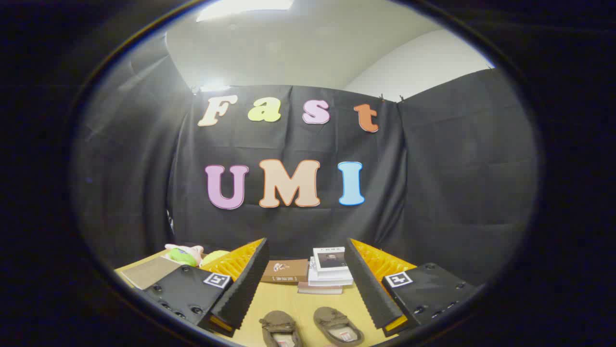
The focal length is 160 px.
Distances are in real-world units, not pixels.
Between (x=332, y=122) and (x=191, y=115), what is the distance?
3.784ft

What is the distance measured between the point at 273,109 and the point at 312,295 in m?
1.235

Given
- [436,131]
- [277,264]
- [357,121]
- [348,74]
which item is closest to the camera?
[277,264]

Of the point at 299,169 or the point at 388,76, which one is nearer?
the point at 299,169

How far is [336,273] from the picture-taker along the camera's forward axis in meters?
0.481

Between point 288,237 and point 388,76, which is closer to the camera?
point 288,237

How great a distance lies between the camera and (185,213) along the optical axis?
2.685 feet

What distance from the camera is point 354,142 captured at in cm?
102.3

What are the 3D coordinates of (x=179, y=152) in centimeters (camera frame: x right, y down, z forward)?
(-97.0, -23.2, 83.9)

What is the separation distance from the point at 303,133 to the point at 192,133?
87.2 centimetres

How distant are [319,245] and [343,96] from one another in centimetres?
127.0

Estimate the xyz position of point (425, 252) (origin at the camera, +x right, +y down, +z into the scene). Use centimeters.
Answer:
(74.3, 54.4, 72.4)

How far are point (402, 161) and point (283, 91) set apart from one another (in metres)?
1.086

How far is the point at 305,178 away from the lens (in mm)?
954

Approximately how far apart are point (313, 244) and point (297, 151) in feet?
2.213

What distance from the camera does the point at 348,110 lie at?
1.065m

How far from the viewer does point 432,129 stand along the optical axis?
2.559 ft

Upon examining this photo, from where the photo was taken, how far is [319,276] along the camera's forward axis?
1.574 feet

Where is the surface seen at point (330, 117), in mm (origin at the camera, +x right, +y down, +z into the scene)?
(134, -507, 1040)

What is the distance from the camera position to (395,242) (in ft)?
2.971

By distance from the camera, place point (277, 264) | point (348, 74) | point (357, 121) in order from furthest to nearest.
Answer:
point (348, 74), point (357, 121), point (277, 264)

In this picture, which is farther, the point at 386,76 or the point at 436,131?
the point at 386,76

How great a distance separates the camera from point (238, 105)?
3.247 ft
